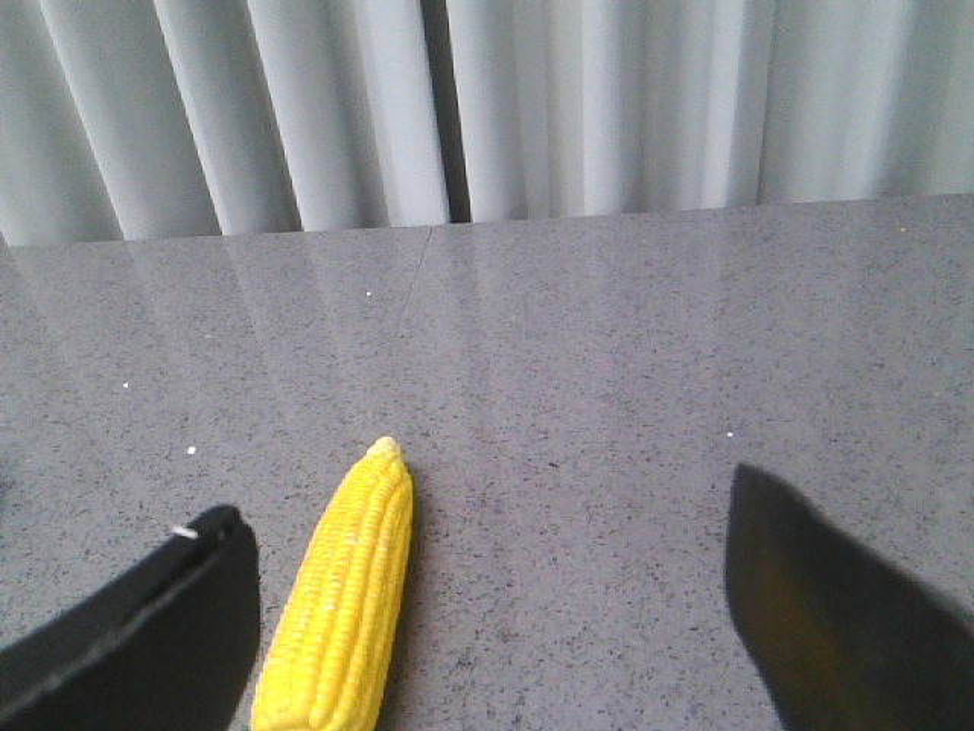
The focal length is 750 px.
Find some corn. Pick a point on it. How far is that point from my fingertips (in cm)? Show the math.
Where the fingertips would meet: pixel (501, 553), depth: about 11.7 cm
Corn: pixel (326, 666), depth: about 28.7 cm
Ahead = object depth - fingertip depth = 28.7 - 11.7 = 17.0 cm
Right of the fingertips: about -6.2 cm
Down from the fingertips: about 8.9 cm
Straight-line distance = sqrt(ahead^2 + right^2 + down^2) = sqrt(17.0^2 + (-6.2)^2 + 8.9^2) = 20.2 cm
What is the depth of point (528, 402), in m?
0.49
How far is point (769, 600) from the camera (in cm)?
10.3
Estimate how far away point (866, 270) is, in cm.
59.3
